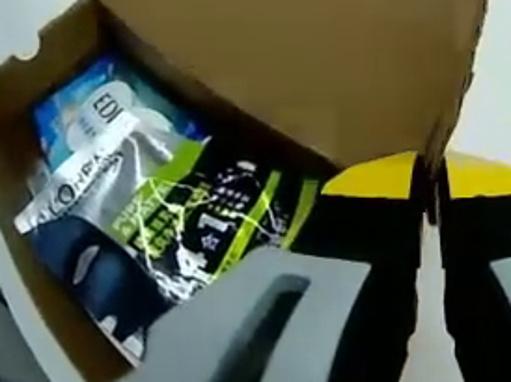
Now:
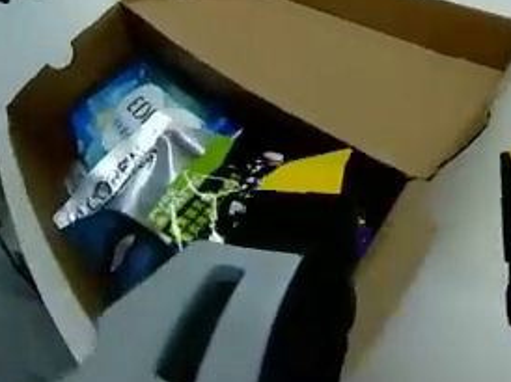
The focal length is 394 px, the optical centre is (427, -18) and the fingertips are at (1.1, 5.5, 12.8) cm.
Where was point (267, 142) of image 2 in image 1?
[239, 151]
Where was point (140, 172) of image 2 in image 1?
[105, 176]
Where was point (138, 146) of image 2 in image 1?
[103, 147]
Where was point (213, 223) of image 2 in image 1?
[179, 236]
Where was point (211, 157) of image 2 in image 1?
[179, 164]
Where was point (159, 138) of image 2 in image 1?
[125, 140]
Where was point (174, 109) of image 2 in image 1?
[142, 109]
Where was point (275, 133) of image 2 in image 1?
[246, 141]
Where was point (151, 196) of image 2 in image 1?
[116, 204]
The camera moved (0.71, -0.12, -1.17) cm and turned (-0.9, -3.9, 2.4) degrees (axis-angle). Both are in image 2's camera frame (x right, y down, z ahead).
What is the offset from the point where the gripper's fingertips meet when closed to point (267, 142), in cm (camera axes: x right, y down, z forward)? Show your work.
Same point in image 1: (239, 151)
Lens distortion: too large to triangulate
Estimated depth ≈ 19.3 cm
Right of the camera ≈ -8.9 cm
Down from the camera ≈ 8.9 cm
Offset = (right, down, depth) - fingertips = (-8.9, 8.9, 19.3) - (1.1, 5.5, 12.8) = (-10.0, 3.4, 6.5) cm
Is that point where the fingertips would close? no
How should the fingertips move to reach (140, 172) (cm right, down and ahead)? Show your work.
Same point in image 1: (105, 176)
Lens distortion: too large to triangulate
Estimated depth ≈ 16.5 cm
Right of the camera ≈ -16.8 cm
Down from the camera ≈ 11.2 cm
Offset = (right, down, depth) - fingertips = (-16.8, 11.2, 16.5) - (1.1, 5.5, 12.8) = (-17.9, 5.7, 3.7) cm
Is that point where the fingertips would close? no
